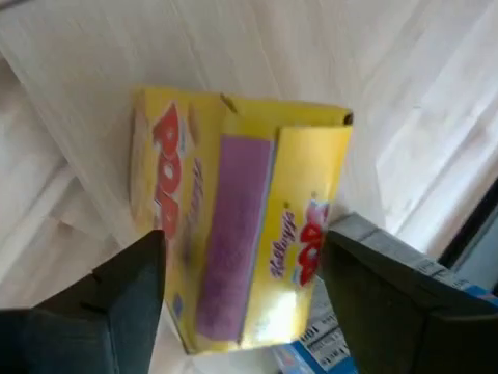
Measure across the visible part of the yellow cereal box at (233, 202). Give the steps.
Real span ≈ 6.5 cm
Opposite edges: (218, 350), (245, 99)
Span in pixels = √((245 - 218)² + (350 - 99)²) = 252 px
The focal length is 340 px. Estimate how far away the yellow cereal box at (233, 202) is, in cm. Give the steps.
Distance = focal length · real span / span in pixels = 340 · 6.5 / 252 = 8.8 cm
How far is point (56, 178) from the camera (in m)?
0.221
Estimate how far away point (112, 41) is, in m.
0.171
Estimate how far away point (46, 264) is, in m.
0.234
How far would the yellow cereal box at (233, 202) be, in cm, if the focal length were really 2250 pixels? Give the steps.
Distance = focal length · real span / span in pixels = 2250 · 6.5 / 252 = 58.0 cm
